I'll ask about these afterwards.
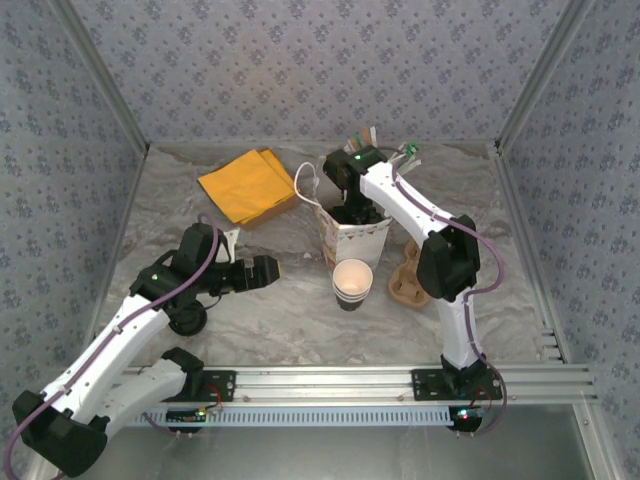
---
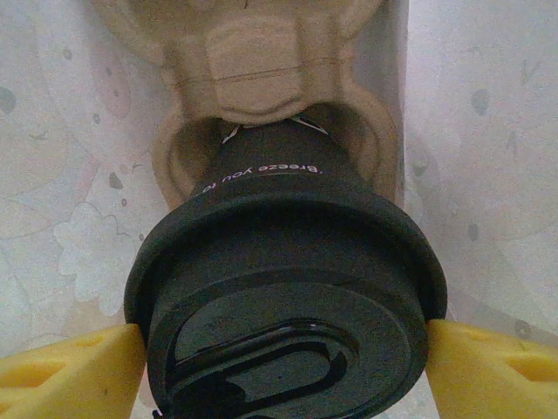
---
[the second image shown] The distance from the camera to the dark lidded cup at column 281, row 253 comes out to 7 centimeters.
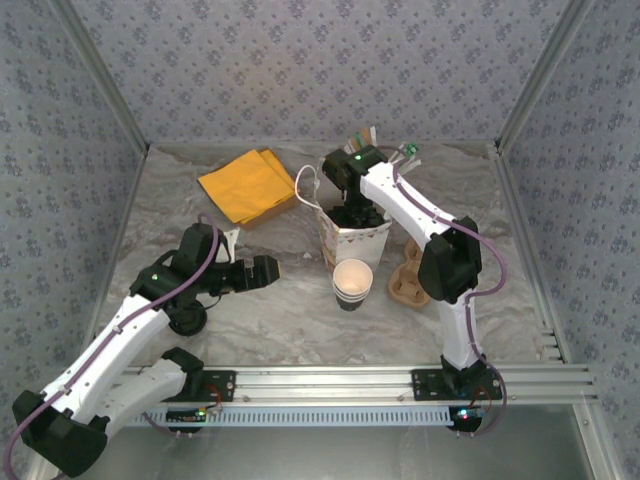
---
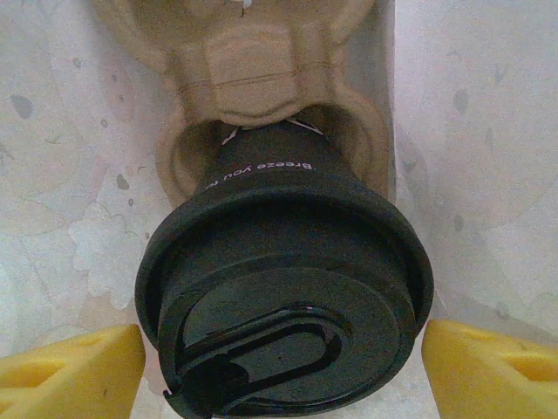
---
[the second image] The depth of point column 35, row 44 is 17 centimeters.
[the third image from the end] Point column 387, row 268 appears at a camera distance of 8 centimeters.
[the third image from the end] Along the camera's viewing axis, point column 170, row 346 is 8 centimeters out.
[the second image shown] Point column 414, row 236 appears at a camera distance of 8 centimeters.
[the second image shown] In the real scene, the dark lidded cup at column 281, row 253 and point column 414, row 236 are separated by 3 centimeters, point to point.
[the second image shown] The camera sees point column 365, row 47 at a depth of 16 centimeters.
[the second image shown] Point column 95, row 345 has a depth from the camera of 8 centimeters.
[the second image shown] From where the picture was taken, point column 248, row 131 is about 13 centimeters away.
